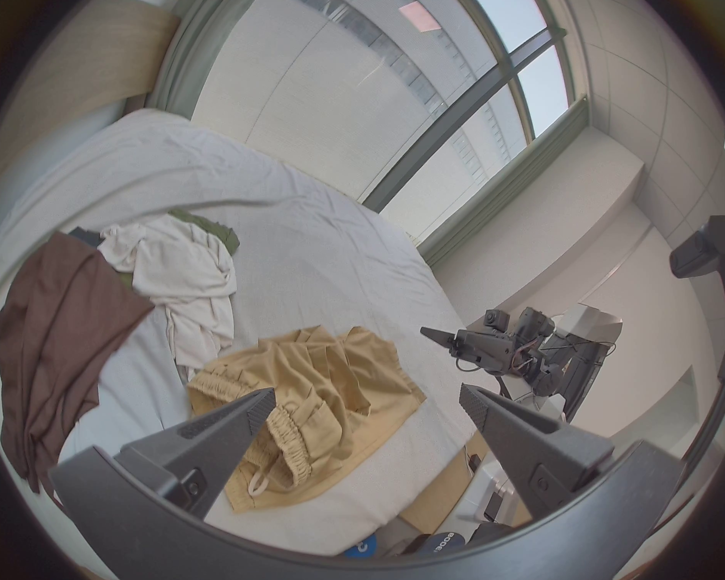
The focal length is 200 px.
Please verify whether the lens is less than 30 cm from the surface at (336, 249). No.
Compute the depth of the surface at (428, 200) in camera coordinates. ~160.7 cm.
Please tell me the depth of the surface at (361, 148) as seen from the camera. ~117.2 cm.
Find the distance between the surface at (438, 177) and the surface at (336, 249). ~130.2 cm.
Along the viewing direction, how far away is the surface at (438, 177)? ~144.8 cm.
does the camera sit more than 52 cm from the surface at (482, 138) Yes.
